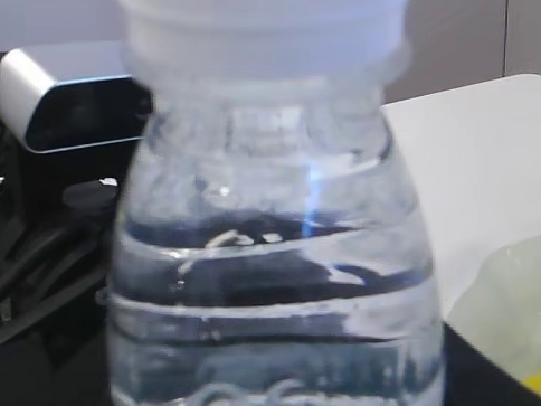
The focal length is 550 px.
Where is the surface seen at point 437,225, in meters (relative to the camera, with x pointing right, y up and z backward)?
(0.174, -0.023, -0.571)

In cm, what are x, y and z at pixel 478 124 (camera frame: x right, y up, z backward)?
(26.1, 9.8, -68.4)

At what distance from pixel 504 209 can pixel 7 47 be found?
1.036m

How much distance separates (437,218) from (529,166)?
0.128 meters

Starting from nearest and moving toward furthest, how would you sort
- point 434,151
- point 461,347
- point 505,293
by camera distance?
point 461,347, point 505,293, point 434,151

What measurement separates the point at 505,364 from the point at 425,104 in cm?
40.8

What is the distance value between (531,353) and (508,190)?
20.4 centimetres

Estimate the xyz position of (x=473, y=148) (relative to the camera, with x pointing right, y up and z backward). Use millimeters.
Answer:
(242, 65, -651)

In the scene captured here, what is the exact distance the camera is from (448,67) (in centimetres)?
133.1

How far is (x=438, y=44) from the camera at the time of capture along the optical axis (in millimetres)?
1286

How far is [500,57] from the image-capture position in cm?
133.2

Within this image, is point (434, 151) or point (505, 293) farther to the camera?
point (434, 151)

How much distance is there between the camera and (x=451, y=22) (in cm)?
125.6

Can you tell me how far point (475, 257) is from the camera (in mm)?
529

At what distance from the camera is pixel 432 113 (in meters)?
0.725

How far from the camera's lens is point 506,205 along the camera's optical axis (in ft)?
1.872

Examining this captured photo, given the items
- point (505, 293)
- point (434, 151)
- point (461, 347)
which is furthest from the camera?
point (434, 151)

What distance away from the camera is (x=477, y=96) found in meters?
0.731

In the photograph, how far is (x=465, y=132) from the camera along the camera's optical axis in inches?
26.69

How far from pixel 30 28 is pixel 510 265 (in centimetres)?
104.9

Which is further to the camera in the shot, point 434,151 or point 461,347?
point 434,151
